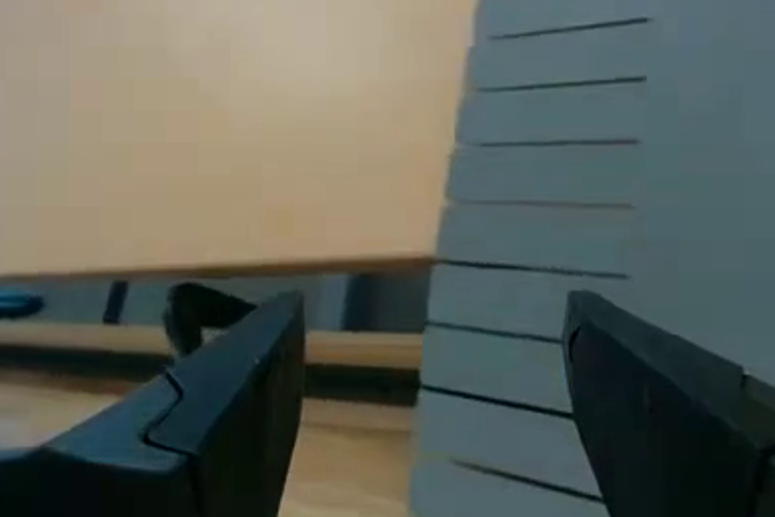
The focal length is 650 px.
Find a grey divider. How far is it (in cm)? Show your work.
Pixel: (513, 441)
Endpoints: (502, 472), (517, 409)
Apparent size = √((517 − 502)² + (472 − 409)²) = 65 px
Actual size ≈ 2.9 cm
Depth = focal length × actual size ÷ apparent size = 650 × 2.9 ÷ 65 = 29.0 cm
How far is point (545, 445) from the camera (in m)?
0.292
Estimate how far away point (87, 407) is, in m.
0.493
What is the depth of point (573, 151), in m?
0.322
